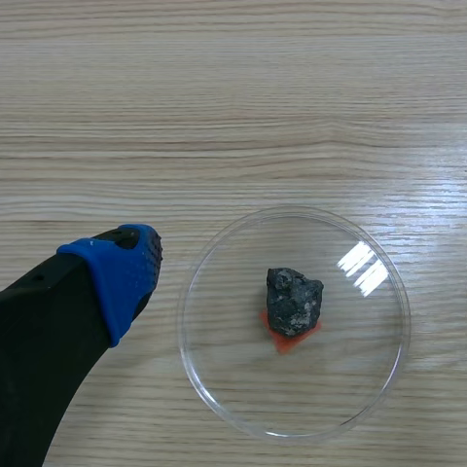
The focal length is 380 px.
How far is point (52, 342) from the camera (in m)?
0.073
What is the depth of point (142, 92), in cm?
20.4
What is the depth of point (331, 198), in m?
0.182
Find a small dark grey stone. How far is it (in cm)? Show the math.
Location: (294, 296)
Edges: (267, 302), (321, 302)
Span in the image = 321 - 267 = 54 px
Real span ≈ 2.2 cm
Depth = focal length · real span / span in the image = 380 · 2.2 / 54 = 15.5 cm
